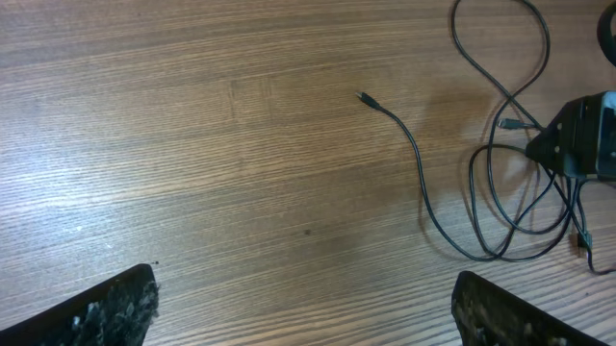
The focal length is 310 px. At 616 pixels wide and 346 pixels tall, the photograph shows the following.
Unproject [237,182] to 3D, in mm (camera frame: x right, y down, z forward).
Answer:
(-66, 8, 291)

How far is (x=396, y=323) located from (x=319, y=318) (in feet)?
0.255

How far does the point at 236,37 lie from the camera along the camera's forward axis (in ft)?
1.012

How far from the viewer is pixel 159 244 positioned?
0.890 ft

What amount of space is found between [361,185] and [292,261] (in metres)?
0.101

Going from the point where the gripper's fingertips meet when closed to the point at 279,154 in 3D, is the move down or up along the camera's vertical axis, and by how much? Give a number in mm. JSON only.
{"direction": "up", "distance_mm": 53}

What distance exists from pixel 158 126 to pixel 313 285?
0.674ft

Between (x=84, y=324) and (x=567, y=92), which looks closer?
(x=84, y=324)

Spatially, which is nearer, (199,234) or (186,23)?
(199,234)

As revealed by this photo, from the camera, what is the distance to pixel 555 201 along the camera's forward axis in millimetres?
358

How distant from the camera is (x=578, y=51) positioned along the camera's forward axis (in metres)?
0.394

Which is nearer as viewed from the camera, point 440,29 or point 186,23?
point 186,23

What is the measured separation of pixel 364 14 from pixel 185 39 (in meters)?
0.190

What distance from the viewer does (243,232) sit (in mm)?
286

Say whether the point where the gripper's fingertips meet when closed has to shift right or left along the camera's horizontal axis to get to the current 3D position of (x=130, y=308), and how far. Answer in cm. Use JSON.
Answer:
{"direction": "left", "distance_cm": 4.6}

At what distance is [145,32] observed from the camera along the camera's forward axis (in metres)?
0.292

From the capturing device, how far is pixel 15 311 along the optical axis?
245mm

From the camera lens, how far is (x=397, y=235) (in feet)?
1.034

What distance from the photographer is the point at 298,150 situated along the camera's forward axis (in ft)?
1.005

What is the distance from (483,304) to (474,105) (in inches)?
12.91

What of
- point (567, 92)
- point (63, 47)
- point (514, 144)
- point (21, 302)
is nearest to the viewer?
point (21, 302)

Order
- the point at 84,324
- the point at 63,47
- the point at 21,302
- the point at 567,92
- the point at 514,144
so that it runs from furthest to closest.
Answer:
the point at 567,92, the point at 514,144, the point at 63,47, the point at 21,302, the point at 84,324

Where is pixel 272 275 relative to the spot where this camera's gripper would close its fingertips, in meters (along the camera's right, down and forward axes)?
(-0.032, 0.060, 0.191)

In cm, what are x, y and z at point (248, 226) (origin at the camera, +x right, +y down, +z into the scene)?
(-5.5, 4.8, 28.8)

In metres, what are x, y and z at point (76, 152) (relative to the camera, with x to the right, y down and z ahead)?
(-0.201, -0.019, 0.268)

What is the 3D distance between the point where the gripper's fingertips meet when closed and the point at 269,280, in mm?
204

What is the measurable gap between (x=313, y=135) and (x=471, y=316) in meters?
0.242
